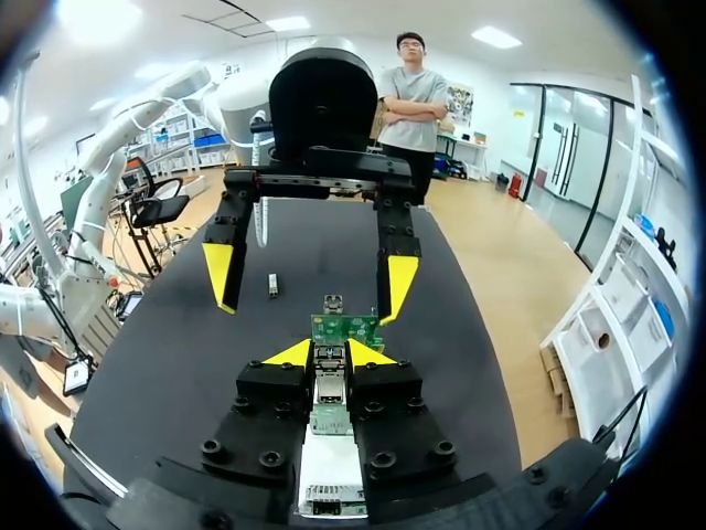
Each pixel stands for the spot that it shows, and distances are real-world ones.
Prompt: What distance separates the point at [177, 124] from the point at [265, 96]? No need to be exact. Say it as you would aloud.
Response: Four hundred ninety-nine centimetres

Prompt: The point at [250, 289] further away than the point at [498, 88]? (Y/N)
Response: N

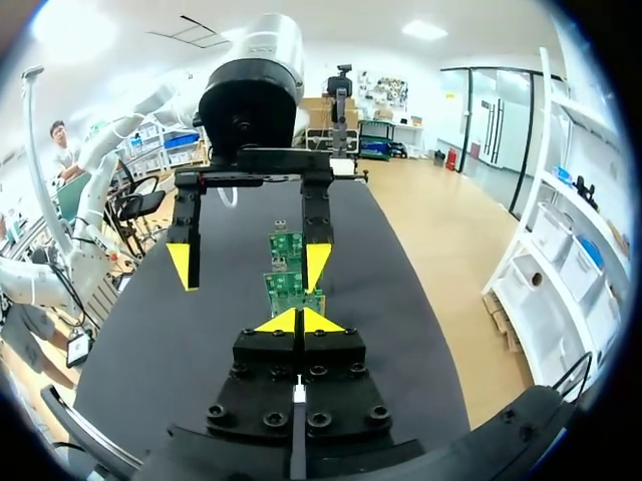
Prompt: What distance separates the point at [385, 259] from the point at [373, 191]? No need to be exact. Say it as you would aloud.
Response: Two hundred twenty-one centimetres

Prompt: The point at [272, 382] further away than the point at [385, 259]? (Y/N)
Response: N

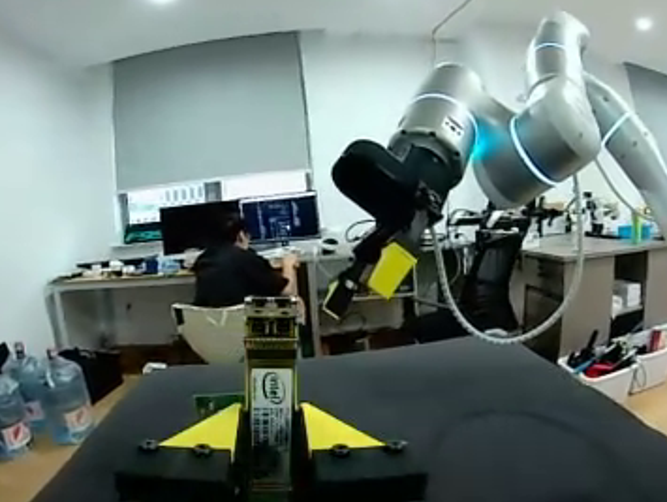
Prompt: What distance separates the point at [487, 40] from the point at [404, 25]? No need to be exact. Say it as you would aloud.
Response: Seventy-five centimetres

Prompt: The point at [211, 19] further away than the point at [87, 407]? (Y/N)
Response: Y

